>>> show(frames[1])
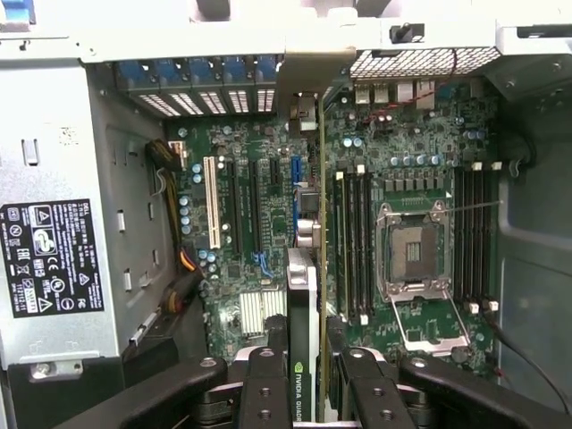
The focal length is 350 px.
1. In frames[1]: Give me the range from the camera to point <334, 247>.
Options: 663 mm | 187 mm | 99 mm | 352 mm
352 mm
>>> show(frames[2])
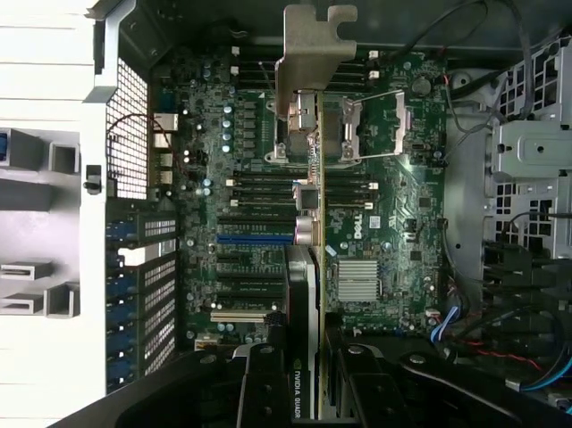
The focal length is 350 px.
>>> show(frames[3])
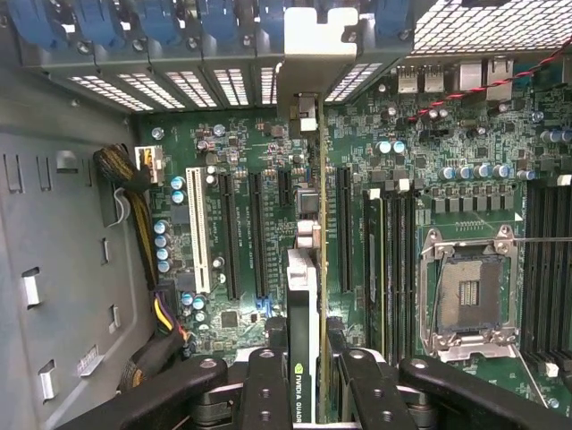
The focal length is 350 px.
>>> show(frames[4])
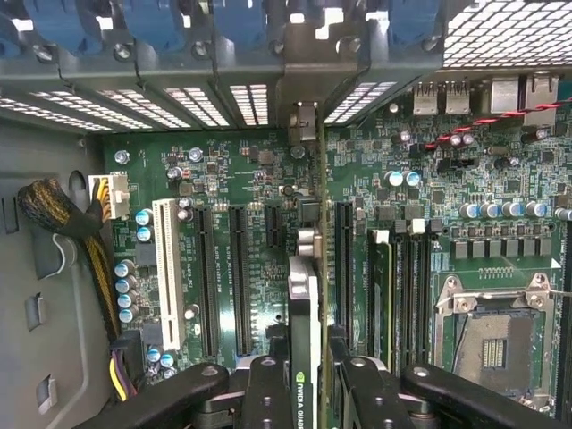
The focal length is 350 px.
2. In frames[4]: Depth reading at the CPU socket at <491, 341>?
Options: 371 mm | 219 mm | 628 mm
219 mm
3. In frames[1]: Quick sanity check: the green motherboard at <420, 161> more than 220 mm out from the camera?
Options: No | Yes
Yes
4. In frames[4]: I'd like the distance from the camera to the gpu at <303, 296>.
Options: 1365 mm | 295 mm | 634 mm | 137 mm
137 mm
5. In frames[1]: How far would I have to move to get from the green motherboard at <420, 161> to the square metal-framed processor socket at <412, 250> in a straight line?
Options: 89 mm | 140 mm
89 mm
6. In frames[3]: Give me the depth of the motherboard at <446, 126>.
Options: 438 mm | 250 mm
250 mm
